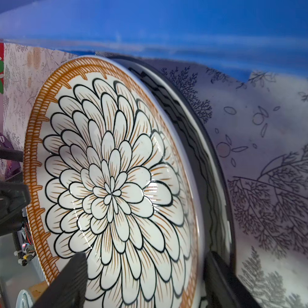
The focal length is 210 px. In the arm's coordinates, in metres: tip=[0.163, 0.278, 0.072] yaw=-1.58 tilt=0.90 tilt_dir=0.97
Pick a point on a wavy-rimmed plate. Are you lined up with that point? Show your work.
Wavy-rimmed plate: pixel (210, 173)
Spot straight below the gripper: (190, 238)
Error right in the image ≈ 0.020 m
Error up in the image ≈ 0.039 m
Image right, in the arm's axes = (cos(yaw), sin(yaw)) = (cos(-1.58), sin(-1.58)) = (-0.009, -1.000)
Image up, in the arm's axes = (-sin(yaw), cos(yaw)) = (1.000, -0.009)
Move = error right × image right + error up × image up = 0.020 × (-0.009, -1.000) + 0.039 × (1.000, -0.009) = (0.039, -0.020) m
Target = tip + move = (0.163, 0.278) + (0.039, -0.020) = (0.202, 0.258) m
Distance to move = √(0.039² + (-0.020)²) = 0.044 m
Lined up (within 0.02 m)? 0.044 ≥ 0.02, so no
